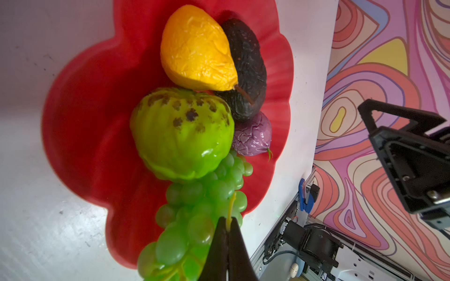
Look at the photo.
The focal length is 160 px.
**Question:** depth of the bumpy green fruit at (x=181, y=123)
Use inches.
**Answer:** 3.8 in from the camera.

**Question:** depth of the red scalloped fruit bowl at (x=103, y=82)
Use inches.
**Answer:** 3.5 in from the camera.

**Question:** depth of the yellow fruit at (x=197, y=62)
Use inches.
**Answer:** 4.2 in from the camera.

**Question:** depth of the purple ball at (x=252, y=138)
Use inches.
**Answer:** 7.3 in from the camera.

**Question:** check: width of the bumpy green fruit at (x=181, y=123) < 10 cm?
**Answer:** yes

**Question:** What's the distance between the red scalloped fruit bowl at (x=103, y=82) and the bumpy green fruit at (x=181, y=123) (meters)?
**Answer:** It comes to 0.048 m.

